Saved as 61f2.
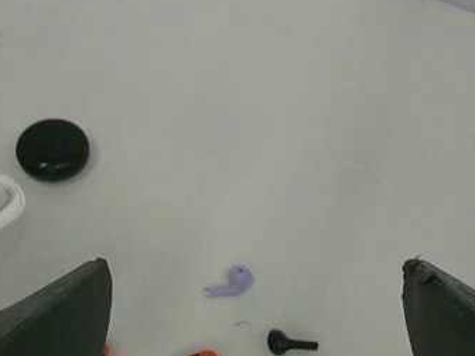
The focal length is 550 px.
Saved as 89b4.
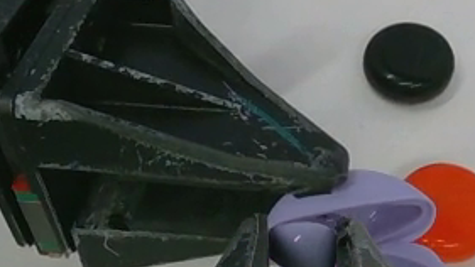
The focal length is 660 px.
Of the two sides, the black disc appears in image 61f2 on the left.
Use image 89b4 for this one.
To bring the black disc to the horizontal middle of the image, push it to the left.
